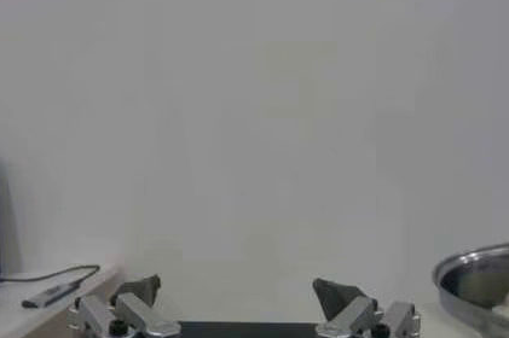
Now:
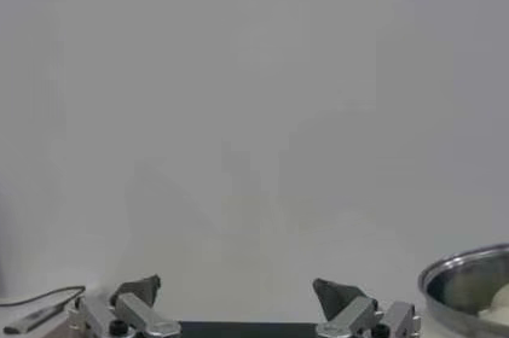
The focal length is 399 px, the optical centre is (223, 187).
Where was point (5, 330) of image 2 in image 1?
[23, 303]
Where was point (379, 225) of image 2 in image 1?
[393, 217]
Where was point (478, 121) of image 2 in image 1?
[501, 116]
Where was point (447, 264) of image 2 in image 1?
[463, 259]
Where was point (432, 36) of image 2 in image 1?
[458, 28]
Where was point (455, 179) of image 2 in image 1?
[474, 174]
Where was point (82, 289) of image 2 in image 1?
[97, 268]
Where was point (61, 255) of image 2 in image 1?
[77, 234]
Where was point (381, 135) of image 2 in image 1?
[400, 127]
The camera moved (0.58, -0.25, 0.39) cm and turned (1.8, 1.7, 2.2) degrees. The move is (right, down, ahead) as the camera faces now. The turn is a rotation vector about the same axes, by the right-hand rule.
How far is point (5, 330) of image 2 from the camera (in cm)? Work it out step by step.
Same point in image 1: (23, 303)
Lens distortion: small
Without the rotation = (23, 303) rotated by (-1.8, -1.7, -2.2) degrees = (11, 327)
Disparity in x = 11 - 5 = 6 px, too small to triangulate
Depth by eye ≈ 53.6 cm
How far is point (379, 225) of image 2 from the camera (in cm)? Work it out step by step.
Same point in image 1: (393, 217)
Lens distortion: small
Without the rotation = (393, 217) rotated by (-1.8, -1.7, -2.2) degrees = (381, 223)
Disparity in x = 381 - 379 = 2 px, too small to triangulate
Depth by eye ≈ 68.8 cm
